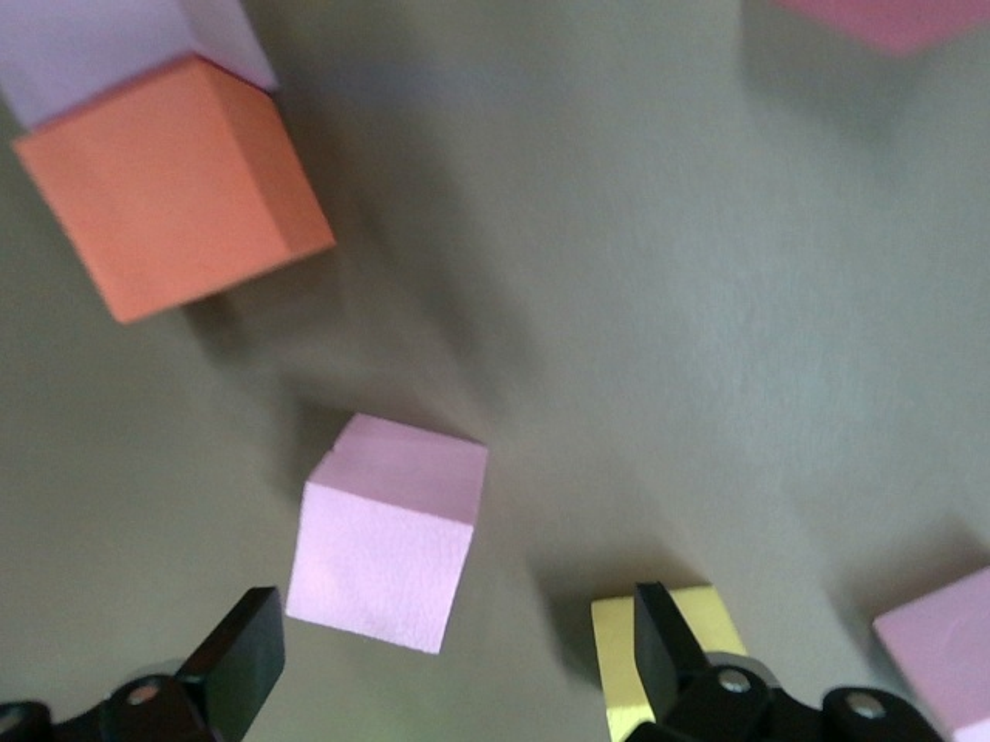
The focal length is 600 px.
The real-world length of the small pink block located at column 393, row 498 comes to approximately 0.08 m.
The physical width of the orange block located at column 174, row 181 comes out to 0.08 m.
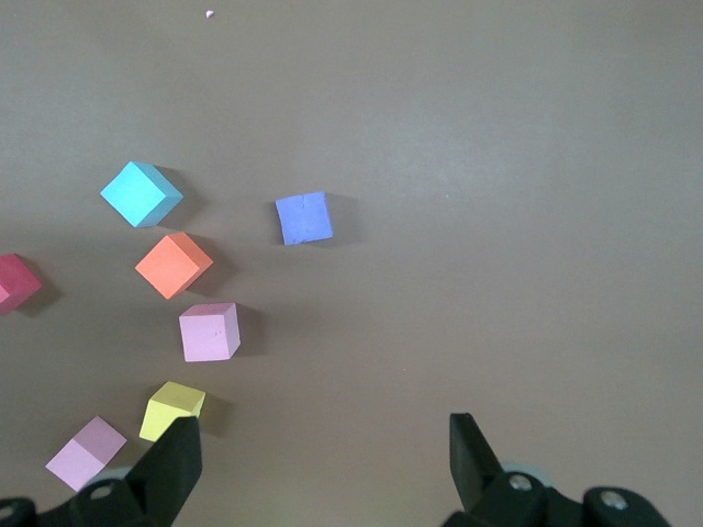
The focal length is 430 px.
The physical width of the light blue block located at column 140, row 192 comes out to 0.07 m.
